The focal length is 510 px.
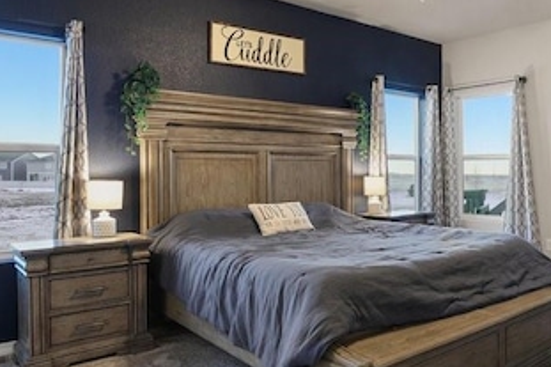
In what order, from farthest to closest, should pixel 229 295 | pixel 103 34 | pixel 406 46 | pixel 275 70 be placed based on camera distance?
pixel 406 46, pixel 275 70, pixel 103 34, pixel 229 295

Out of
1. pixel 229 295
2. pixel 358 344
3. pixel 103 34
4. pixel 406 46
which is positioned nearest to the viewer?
pixel 358 344

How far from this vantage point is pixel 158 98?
4.17 meters

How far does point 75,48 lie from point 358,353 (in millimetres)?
2934

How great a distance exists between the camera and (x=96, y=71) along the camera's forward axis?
4073 millimetres

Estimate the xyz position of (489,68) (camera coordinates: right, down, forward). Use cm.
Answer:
(243, -131, 547)

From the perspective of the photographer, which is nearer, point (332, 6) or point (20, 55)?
point (20, 55)

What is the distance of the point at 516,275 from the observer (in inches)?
115

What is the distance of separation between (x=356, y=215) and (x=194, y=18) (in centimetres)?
233

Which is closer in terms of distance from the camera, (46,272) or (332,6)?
(46,272)

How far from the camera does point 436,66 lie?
19.9 feet

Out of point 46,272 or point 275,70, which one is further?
point 275,70

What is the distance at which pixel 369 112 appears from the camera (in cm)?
536

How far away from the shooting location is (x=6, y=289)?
3.78 metres

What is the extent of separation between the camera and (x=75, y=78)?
3.88 m

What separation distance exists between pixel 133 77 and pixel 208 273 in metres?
1.76

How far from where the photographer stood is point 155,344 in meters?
3.72

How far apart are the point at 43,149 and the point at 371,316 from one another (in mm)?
2773

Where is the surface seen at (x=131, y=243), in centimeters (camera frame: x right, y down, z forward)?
(-89, 39, 362)

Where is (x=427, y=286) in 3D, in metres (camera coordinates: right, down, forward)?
(0.78, 0.53, 2.53)

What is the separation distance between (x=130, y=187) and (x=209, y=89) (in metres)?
1.04

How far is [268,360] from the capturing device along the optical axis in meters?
2.42

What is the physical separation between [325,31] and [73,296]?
3.29 meters
